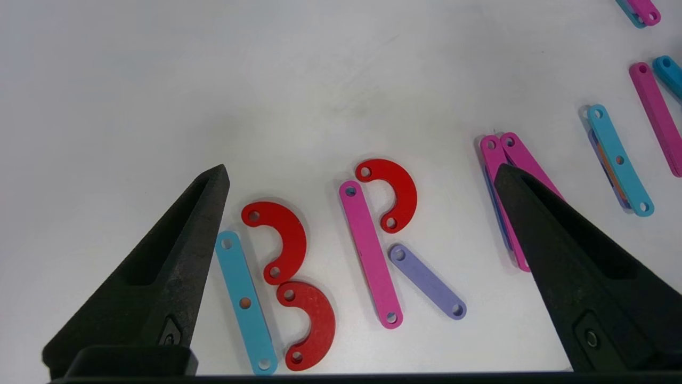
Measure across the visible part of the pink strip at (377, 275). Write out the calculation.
Real span ≈ 13.2 cm
Opposite edges: (347, 181), (394, 327)
Span in the image = √((394 − 347)² + (327 − 181)²) = 153 px
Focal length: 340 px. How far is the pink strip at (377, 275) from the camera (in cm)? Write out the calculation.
Distance = focal length × real span ÷ span in the image = 340 × 13.2 ÷ 153 = 29.3 cm
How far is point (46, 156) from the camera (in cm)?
28.4
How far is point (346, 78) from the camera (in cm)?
32.4
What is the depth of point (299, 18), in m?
0.33
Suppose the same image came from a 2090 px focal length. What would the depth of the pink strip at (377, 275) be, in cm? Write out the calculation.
Distance = focal length × real span ÷ span in the image = 2090 × 13.2 ÷ 153 = 180.3 cm
